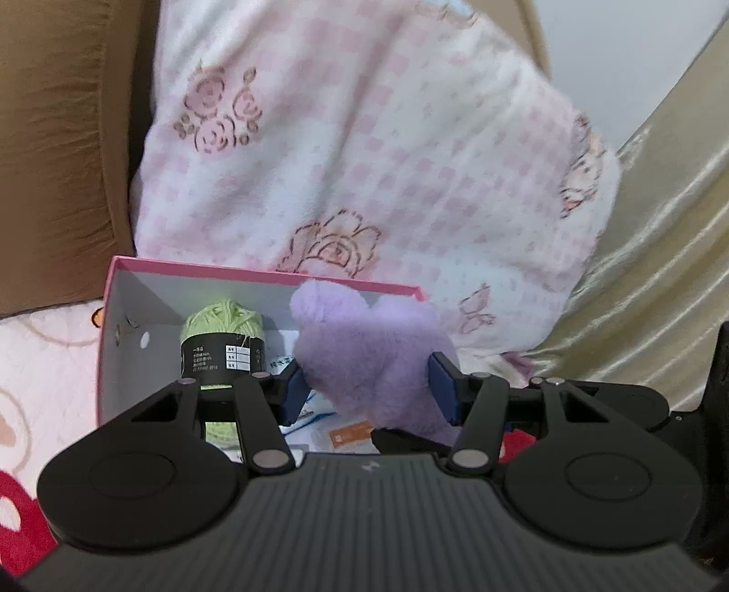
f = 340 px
**Estimate depth: the spot at pixel (407, 143).
1. 11.0 in
2. 18.8 in**
1. 11.0 in

**Could you check which is nearer to the camera, the spot at pixel (445, 123) or the spot at pixel (429, 215)?
1. the spot at pixel (429, 215)
2. the spot at pixel (445, 123)**
2. the spot at pixel (445, 123)

**What depth would a depth sensor at the camera report for the spot at pixel (476, 172)?
1. 6.9 in
2. 12.5 in**
2. 12.5 in

